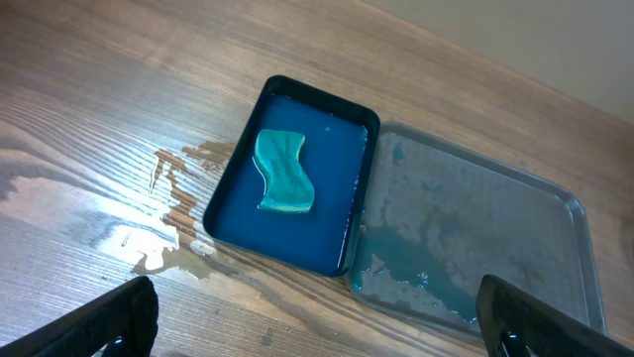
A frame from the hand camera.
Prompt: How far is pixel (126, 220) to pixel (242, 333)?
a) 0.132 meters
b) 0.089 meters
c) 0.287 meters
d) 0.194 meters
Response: d

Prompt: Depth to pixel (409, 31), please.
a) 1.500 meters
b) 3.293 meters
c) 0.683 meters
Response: c

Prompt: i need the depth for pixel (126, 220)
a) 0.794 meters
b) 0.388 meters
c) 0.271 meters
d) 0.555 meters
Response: b

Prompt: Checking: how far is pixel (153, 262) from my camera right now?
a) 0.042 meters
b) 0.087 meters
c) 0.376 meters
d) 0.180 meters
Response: c

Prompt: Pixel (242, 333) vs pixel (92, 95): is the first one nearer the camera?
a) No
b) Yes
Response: b

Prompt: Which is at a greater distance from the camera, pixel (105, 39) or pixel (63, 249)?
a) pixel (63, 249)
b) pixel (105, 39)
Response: b

